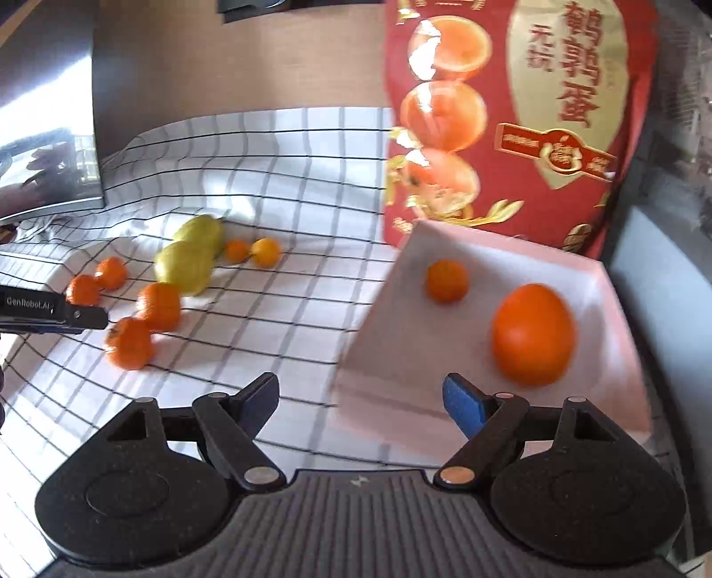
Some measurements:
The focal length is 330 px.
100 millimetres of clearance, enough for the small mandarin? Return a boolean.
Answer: true
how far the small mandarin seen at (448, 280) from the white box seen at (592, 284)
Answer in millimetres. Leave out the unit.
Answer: 151
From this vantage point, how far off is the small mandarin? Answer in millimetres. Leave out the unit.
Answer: 303
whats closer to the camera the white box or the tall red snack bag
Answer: tall red snack bag
